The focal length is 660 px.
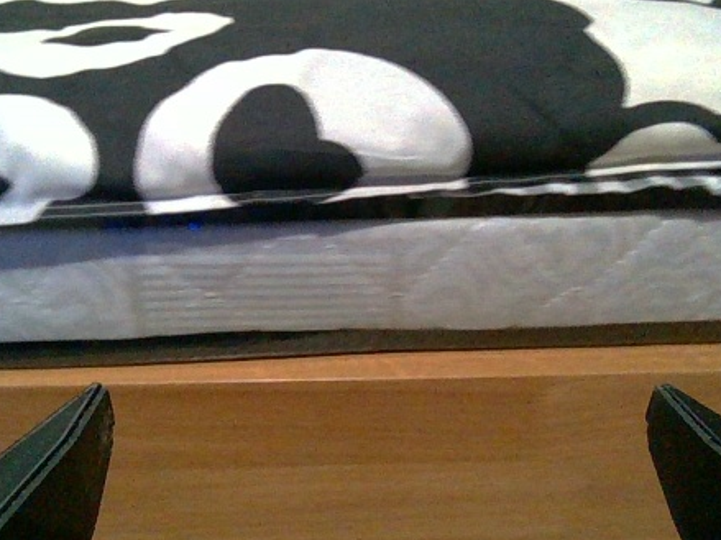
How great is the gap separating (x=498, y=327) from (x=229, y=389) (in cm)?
11.3

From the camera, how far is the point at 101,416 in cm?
9.0

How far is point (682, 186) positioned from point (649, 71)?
4.8 cm

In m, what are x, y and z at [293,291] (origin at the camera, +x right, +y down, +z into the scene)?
(-0.026, 0.008, 0.255)

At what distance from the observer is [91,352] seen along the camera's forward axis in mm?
257

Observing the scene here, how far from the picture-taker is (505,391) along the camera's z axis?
0.262 metres

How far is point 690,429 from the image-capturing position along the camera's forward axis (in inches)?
3.51

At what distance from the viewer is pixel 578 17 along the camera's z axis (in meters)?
0.287

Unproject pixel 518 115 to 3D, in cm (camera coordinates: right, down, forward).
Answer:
(5.6, -5.5, 23.6)

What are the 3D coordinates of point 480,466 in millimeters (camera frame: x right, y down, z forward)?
(51, 85, 285)

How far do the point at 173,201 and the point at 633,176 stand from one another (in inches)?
6.57

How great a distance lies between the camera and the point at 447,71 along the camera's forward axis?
0.809 ft

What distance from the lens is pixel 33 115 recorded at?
8.71 inches

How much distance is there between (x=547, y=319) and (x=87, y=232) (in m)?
0.184

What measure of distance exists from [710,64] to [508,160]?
94mm

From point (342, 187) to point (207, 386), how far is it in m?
0.091

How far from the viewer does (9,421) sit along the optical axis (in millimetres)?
253

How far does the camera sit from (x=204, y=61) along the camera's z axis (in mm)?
251
